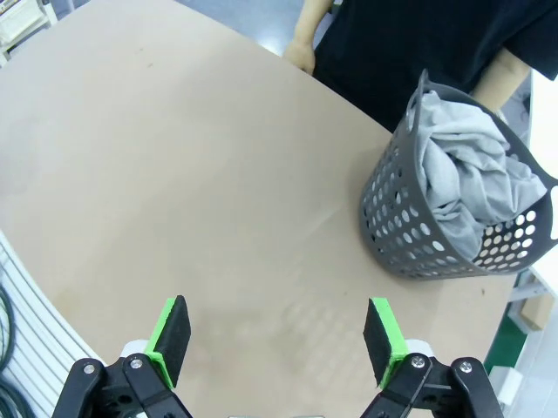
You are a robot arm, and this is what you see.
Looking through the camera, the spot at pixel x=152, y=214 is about 42.8 centimeters away.
